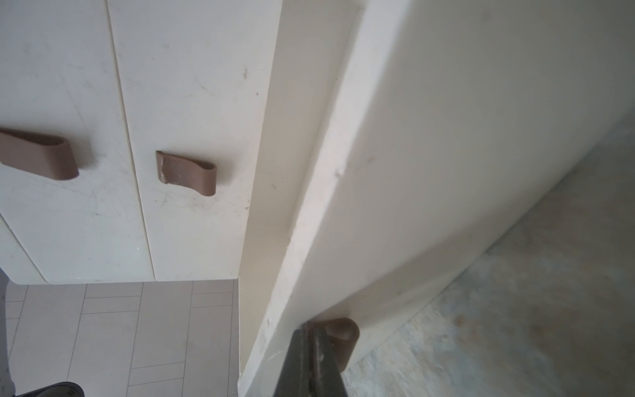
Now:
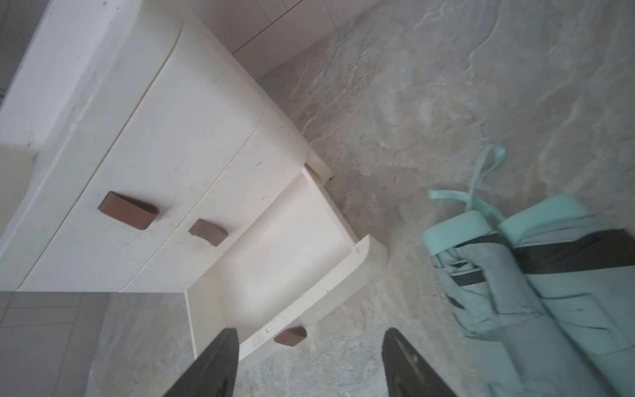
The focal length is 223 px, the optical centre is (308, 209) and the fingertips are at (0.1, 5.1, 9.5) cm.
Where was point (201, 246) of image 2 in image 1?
[202, 204]
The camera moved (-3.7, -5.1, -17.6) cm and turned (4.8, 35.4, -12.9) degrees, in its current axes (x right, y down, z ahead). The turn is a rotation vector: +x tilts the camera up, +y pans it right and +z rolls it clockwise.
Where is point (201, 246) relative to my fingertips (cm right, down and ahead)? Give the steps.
Same point in image 1: (202, 204)
Lens distortion: small
Without the rotation = (202, 204) rotated by (-4.8, -35.4, 12.9) degrees = (-81, 159)
Parallax in x = -81 - 201 = -282 px
Pixels from centre = -81 - 308 = -389 px
Depth = (focal length * move right - pixels from centre * move ahead) / parallax = (223 * (-3.7) - (-389) * (-17.6)) / (-282) = (-825.1 - 6846.4) / (-282) = -7671.5 / (-282) = 27.2 cm
Right of the camera: about -13.1 cm
Down from the camera: about 4.2 cm
From the fingertips = (right, down, depth) - fingertips = (-13.1, 4.2, 27.2) - (0.1, 5.1, 9.5) = (-13.2, -0.9, 17.7) cm
Between the fingers? no
